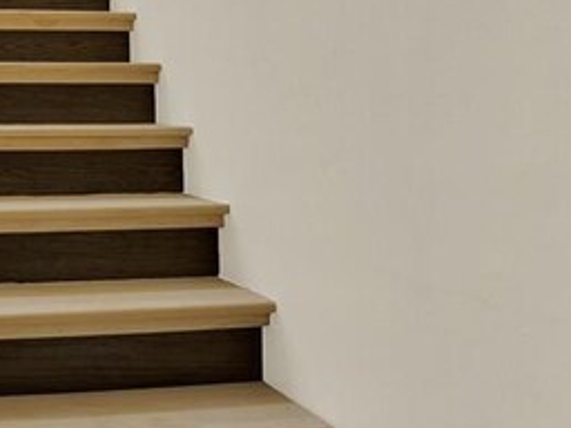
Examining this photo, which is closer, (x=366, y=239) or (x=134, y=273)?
(x=366, y=239)

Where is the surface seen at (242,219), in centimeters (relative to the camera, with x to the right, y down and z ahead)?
(-10, 1, 224)

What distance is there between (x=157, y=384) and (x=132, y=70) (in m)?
1.12

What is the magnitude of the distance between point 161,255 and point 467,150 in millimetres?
1074

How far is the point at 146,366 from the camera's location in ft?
6.60

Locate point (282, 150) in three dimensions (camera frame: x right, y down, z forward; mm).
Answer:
(-9, -134, 2041)

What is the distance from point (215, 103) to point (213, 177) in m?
0.19

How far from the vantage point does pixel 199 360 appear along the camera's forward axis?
2071 mm

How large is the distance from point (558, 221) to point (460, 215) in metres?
0.21

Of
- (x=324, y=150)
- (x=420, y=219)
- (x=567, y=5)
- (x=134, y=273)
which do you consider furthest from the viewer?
(x=134, y=273)

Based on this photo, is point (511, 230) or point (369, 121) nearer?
point (511, 230)

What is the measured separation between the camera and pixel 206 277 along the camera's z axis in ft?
7.70

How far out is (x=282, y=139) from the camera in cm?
204

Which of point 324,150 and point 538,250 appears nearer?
point 538,250

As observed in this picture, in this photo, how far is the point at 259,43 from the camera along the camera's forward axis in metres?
2.14

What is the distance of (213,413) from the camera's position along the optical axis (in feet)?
6.19

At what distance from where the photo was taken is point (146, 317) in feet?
6.43

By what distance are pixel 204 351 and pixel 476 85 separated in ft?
3.09

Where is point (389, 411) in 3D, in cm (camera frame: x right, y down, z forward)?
(16, 32, 165)

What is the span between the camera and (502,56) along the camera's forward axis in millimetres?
1325

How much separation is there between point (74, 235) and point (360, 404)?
823 mm

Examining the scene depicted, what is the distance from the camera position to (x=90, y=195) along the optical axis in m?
2.52

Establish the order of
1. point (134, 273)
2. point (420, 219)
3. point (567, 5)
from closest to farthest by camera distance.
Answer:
point (567, 5) < point (420, 219) < point (134, 273)
